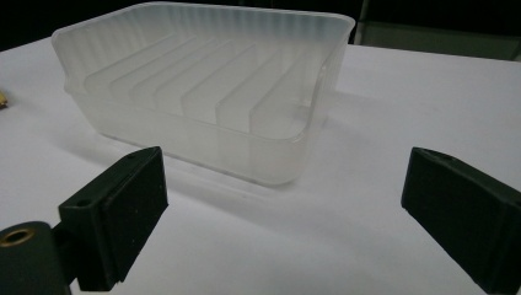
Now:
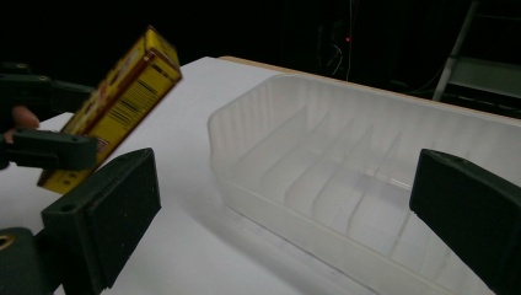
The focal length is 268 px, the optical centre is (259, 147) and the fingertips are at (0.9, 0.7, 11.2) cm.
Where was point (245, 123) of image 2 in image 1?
[108, 50]
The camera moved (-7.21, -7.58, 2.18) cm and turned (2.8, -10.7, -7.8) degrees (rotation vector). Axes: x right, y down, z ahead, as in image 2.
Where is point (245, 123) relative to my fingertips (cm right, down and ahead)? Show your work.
Match in image 1: (108, 50)
Lens distortion: small
Without the rotation = (108, 50) rotated by (-2.8, 10.7, 7.8) degrees = (182, 57)
Shift in y = 57 − 123 = -66 px
Pixels from centre = 57 − 147 = -90 px
Depth = (focal length × move down − pixels from centre × move ahead) ÷ shift = (268 × (-7.58) − (-90) × 2.18) ÷ (-66) = (-2031.44 − (-196.2)) ÷ (-66) = -1835.24 ÷ (-66) = 27.8 cm
Right of the camera = (x − centre x) × depth ÷ focal length = (245 − 259) × 27.8 ÷ 268 = -1.5 cm
Down from the camera = (y − centre y) × depth ÷ focal length = (123 − 147) × 27.8 ÷ 268 = -2.5 cm
From the fingertips = (right, down, depth) − fingertips = (-1.5, -2.5, 27.8) − (0.9, 0.7, 11.2) = (-2.4, -3.2, 16.6) cm
Would the fingertips close on that exact spot? no
